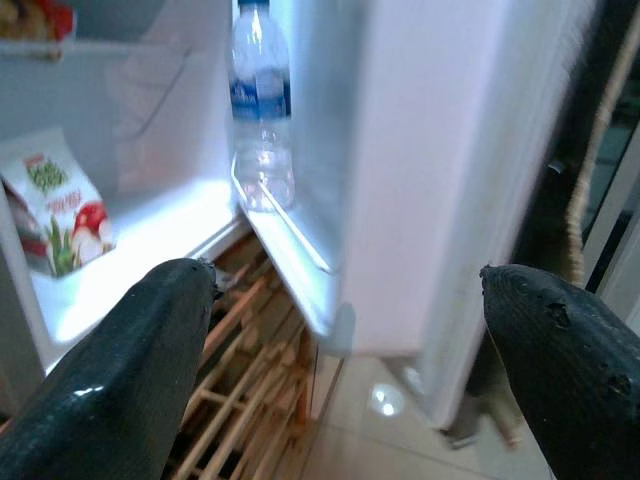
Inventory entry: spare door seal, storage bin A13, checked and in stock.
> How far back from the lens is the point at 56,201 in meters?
approximately 0.340 meters
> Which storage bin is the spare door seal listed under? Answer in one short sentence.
The spare door seal is listed under storage bin A13.
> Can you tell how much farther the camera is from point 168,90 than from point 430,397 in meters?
approximately 0.214 meters
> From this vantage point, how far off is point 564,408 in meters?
approximately 0.071 meters
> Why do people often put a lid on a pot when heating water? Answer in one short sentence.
A lid keeps the heat in so the water boils sooner.
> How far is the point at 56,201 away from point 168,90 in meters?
approximately 0.183 meters
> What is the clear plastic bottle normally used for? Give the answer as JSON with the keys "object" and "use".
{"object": "plastic bottle", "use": "holding water or another drink"}
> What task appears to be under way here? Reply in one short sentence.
The gripper seems to be opening or closing a fridge door.
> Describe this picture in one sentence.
Two dark gripper fingers are in front of an open white fridge with a plastic bottle in its door and a packet with red and green pictures on a shelf inside.
